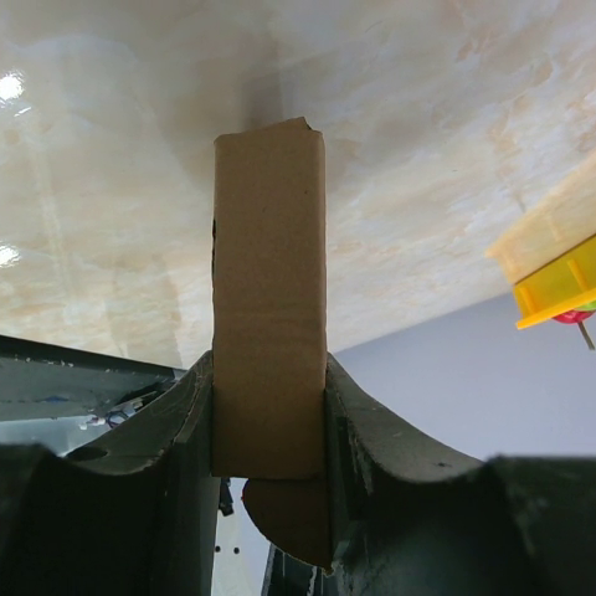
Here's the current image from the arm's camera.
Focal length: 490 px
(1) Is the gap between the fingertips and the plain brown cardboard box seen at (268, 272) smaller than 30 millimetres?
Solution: No.
